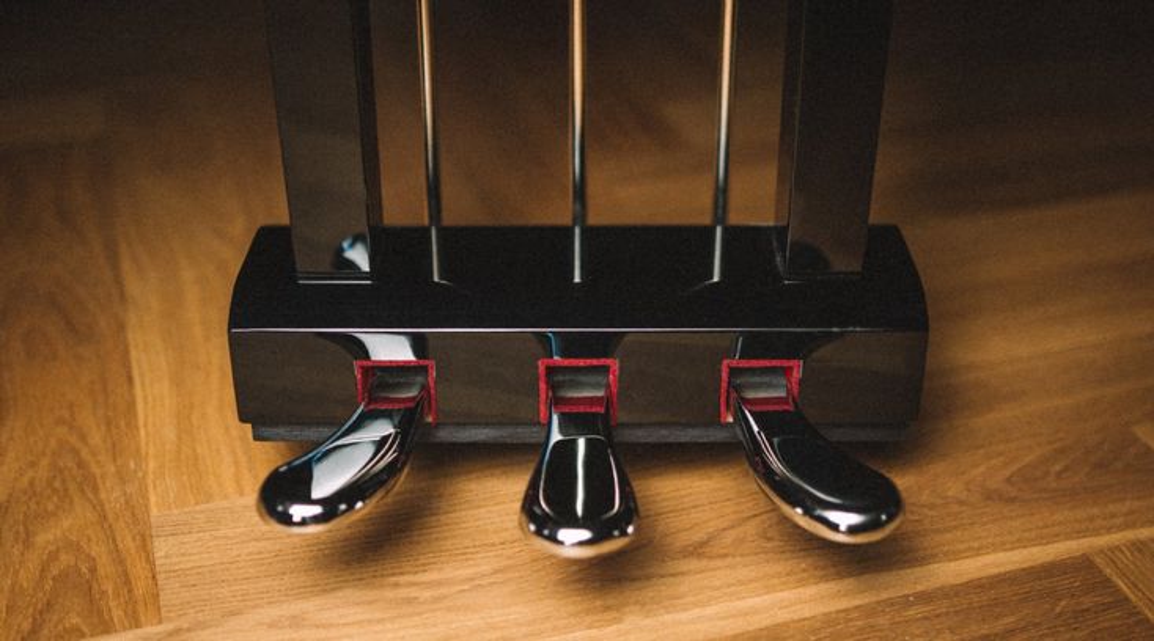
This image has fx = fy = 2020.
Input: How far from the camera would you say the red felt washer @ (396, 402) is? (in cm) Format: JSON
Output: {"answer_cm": 102.6}
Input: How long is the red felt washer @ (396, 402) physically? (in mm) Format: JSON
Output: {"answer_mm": 41}
